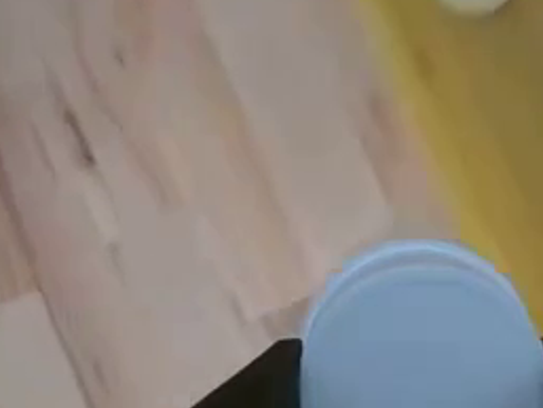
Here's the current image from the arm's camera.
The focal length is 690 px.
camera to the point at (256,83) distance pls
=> Approx. 313 millimetres.
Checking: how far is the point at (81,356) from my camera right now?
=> Approx. 341 millimetres.
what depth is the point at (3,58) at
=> Approx. 356 millimetres.
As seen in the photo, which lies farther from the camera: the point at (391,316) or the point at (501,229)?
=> The point at (501,229).
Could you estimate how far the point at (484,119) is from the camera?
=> Approx. 280 millimetres.
